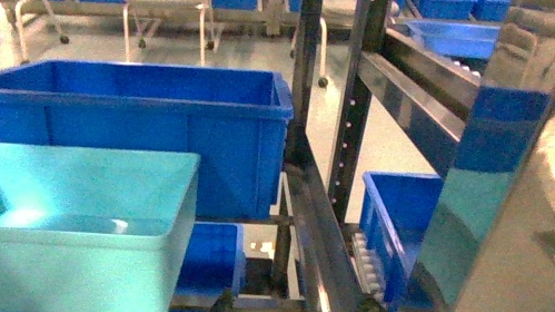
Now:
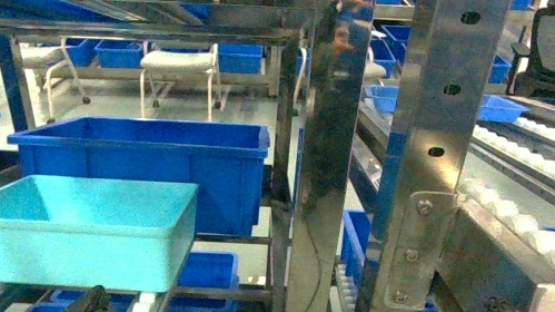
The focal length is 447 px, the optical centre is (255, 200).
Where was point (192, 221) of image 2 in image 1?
[193, 204]
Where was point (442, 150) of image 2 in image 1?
out of view
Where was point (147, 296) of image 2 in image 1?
out of view
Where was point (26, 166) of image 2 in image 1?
out of view
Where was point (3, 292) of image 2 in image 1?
out of view
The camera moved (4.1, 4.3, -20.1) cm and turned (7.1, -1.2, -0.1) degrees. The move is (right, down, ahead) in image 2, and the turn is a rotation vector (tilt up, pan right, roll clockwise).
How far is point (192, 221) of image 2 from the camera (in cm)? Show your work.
Same point in image 1: (193, 204)
Lens distortion: small
Corrected for the turn = (193, 204) rotated by (-7.1, 1.2, 0.1) degrees = (202, 260)
Parallax in y = 260 - 221 = 39 px
Pixels from centre = 260 - 200 = 60 px
Depth = (focal length * move down - pixels from centre * move ahead) / parallax = (447 * 4.3 - 60 * (-20.1)) / 39 = (1922.1 - (-1206)) / 39 = 3128.1 / 39 = 80.2 cm
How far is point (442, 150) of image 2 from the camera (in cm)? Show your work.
Same point in image 1: out of view, so can't triangulate
Estimated depth ≈ 34.5 cm
